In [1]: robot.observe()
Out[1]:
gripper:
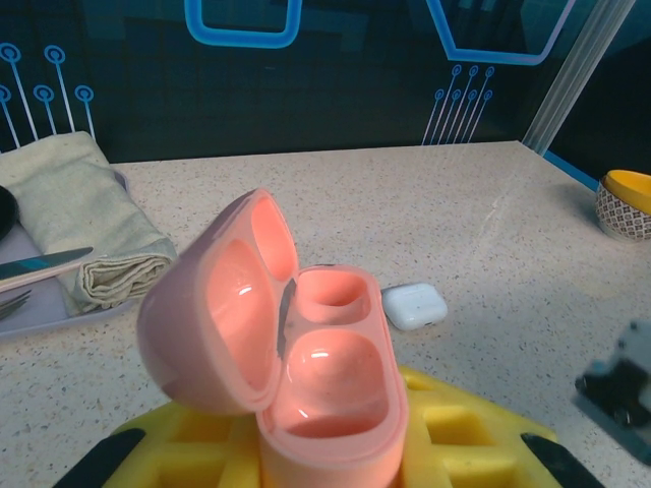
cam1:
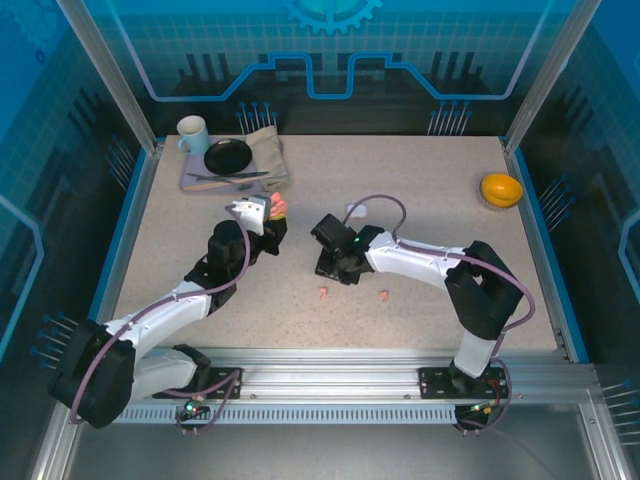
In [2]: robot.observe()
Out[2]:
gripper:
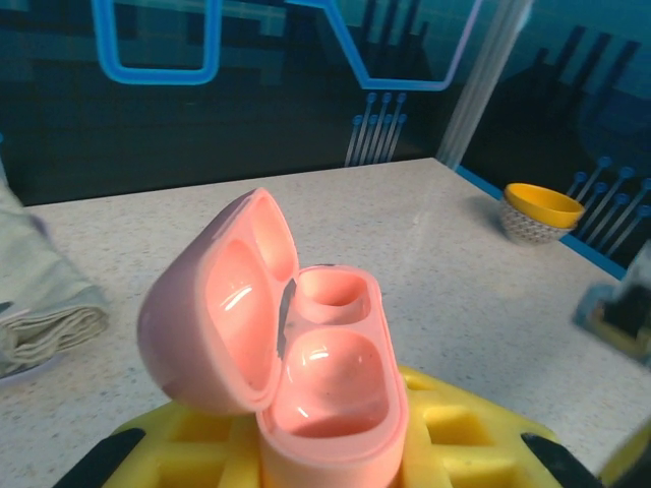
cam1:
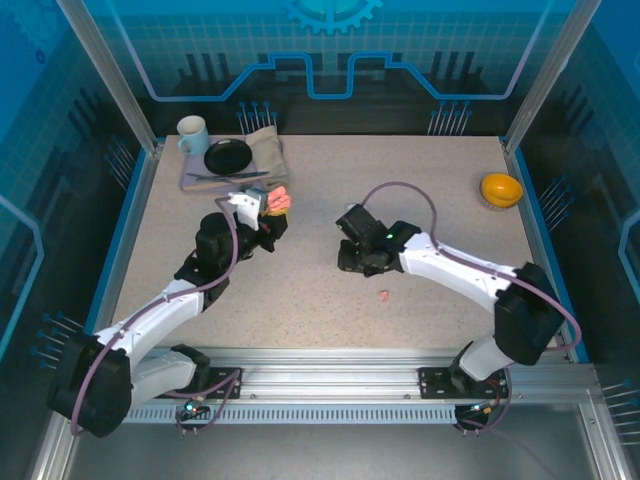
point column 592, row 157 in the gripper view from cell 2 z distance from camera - 26 inches
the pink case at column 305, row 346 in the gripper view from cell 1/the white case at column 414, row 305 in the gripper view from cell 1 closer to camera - The pink case
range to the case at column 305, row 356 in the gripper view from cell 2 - 3 inches
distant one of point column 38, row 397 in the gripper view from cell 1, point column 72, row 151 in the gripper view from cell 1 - Point column 72, row 151 in the gripper view from cell 1
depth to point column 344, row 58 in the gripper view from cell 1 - 21 inches
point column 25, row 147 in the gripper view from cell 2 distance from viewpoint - 17 inches
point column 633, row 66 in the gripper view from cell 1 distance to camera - 25 inches
